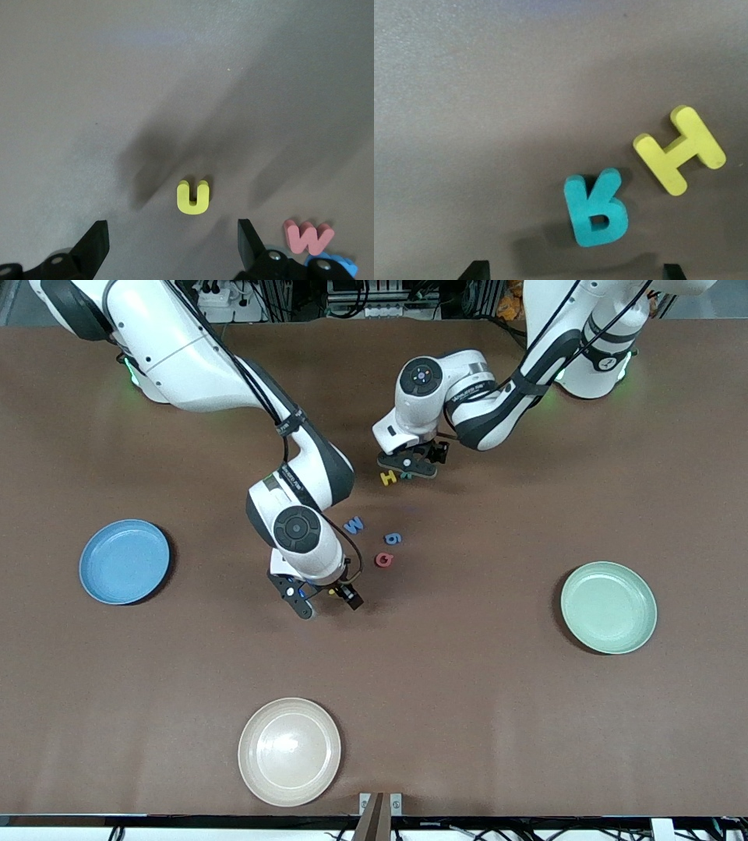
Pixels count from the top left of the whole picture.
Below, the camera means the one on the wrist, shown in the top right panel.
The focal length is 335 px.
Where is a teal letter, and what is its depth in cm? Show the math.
Location: (595, 209)
Edge pixels: (569, 214), (621, 203)
Apparent size = sqrt((621 - 569)^2 + (214 - 203)^2) = 53 px
Real size ≈ 2.4 cm
Depth = focal length * real size / apparent size = 335 * 2.4 / 53 = 15.2 cm
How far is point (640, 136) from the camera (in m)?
0.145
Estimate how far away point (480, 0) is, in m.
0.130
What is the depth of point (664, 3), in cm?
13.2
